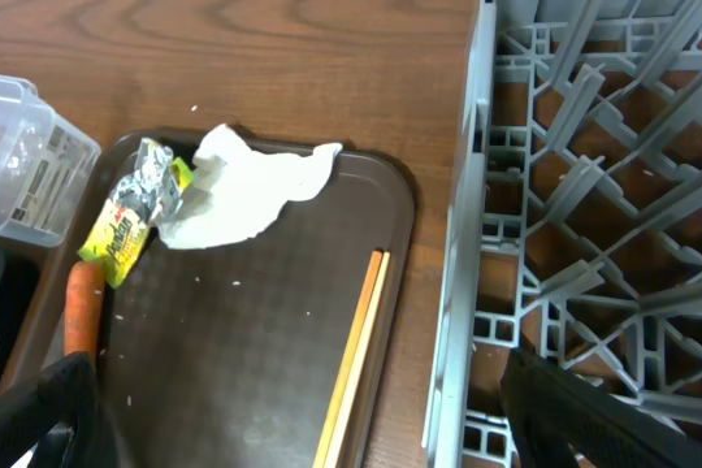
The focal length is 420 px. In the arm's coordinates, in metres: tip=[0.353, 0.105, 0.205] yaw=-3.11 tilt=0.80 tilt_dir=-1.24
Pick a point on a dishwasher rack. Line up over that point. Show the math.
Dishwasher rack: pixel (584, 34)
Where the gripper would land: (394, 380)
Gap right in the picture ≈ 0.135 m
Gap up in the picture ≈ 0.204 m
Picture right, in the arm's axes = (cos(yaw), sin(yaw)) = (cos(-3.11), sin(-3.11)) = (-1.000, -0.032)
Picture up, in the arm's axes = (-sin(yaw), cos(yaw)) = (0.032, -1.000)
Move = gap right · picture right + gap up · picture up = 0.135 · (-1.000, -0.032) + 0.204 · (0.032, -1.000) = (-0.128, -0.208) m
New position = tip + move = (0.353, 0.105) + (-0.128, -0.208) = (0.225, -0.103) m
Length of the move = √((-0.128)² + (-0.208)²) = 0.244 m
Lined up before the move (within 0.02 m)? 0.244 ≥ 0.02, so no
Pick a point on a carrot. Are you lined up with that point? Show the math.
Carrot: pixel (87, 280)
Where the gripper would land: (394, 380)
Gap right in the picture ≈ -0.245 m
Gap up in the picture ≈ 0.076 m
Picture right, in the arm's axes = (cos(yaw), sin(yaw)) = (cos(-3.11), sin(-3.11)) = (-1.000, -0.032)
Picture up, in the arm's axes = (-sin(yaw), cos(yaw)) = (0.032, -1.000)
Move = gap right · picture right + gap up · picture up = -0.245 · (-1.000, -0.032) + 0.076 · (0.032, -1.000) = (0.247, -0.068) m
New position = tip + move = (0.353, 0.105) + (0.247, -0.068) = (0.600, 0.037) m
Length of the move = √(0.247² + (-0.068)²) = 0.256 m
Lined up (within 0.02 m)? 0.256 ≥ 0.02, so no
